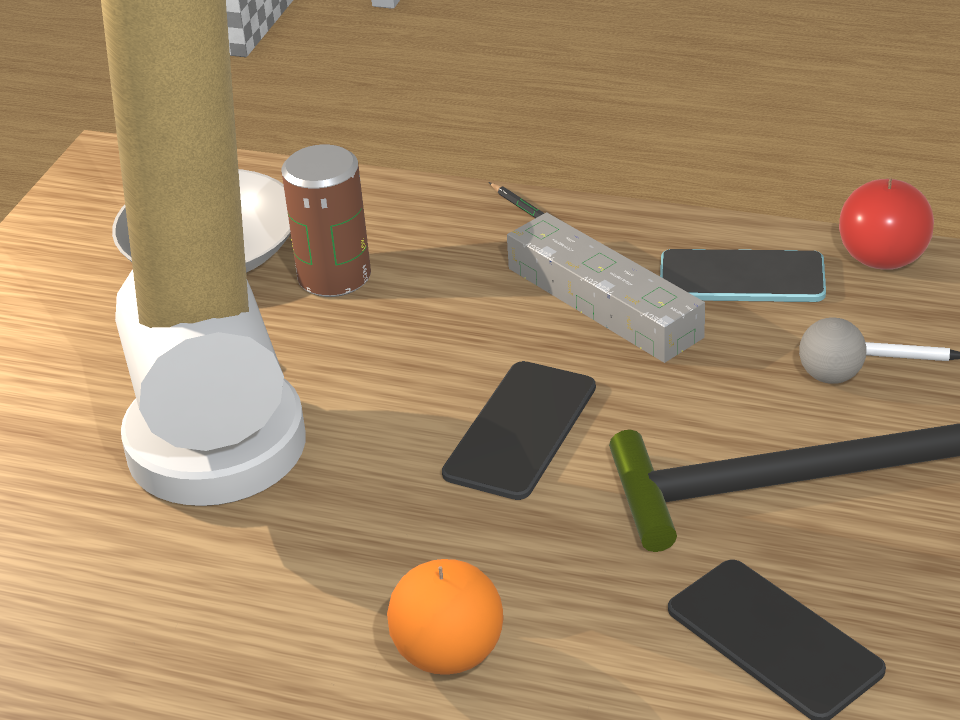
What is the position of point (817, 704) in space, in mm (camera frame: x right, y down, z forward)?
(225, 229, 1241)

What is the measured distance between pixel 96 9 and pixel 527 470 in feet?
9.100

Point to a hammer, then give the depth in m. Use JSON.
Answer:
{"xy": [759, 471], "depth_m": 1.406}

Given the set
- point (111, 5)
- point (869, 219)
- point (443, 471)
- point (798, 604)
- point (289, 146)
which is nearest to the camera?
point (111, 5)

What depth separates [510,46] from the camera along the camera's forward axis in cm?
371.6

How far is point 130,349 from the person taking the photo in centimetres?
140.3

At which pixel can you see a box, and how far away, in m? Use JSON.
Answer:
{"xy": [607, 287], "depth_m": 1.571}

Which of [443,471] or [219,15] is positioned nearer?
[219,15]

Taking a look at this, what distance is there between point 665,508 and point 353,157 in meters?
0.437

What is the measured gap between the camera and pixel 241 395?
4.588 feet

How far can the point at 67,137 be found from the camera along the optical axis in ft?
11.619

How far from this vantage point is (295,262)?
1649 millimetres

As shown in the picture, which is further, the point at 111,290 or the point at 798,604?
the point at 111,290

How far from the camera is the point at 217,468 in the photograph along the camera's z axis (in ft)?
4.674

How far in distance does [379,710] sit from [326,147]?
1.803 feet

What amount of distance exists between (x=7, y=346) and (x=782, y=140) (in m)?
2.042

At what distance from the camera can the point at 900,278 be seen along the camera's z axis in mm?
1621

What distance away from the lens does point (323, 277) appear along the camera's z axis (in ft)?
5.355

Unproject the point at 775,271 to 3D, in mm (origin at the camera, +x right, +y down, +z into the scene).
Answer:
(258, -77, 1626)
